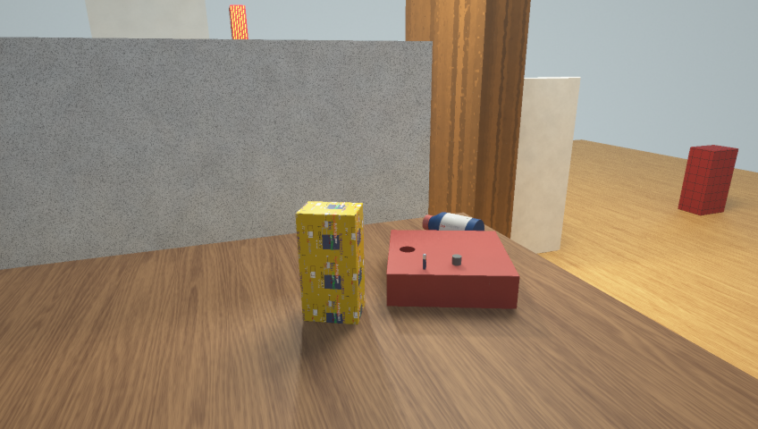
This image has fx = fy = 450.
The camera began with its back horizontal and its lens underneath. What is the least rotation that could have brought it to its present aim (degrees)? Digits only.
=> 72
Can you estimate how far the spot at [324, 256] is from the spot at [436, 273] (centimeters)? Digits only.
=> 16
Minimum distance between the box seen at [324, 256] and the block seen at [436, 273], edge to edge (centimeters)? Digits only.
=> 3
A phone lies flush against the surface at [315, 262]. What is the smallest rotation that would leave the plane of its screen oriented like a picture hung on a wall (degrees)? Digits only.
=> 0
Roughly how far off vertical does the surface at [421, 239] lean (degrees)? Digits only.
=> 90
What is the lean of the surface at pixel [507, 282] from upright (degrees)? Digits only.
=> 0
